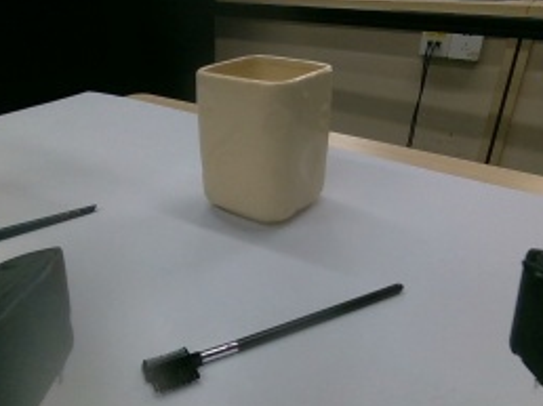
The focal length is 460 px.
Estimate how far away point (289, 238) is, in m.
0.338
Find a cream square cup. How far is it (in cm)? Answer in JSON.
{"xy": [264, 93], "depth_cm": 29.7}
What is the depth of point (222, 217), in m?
0.367
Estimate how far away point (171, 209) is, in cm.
38.0
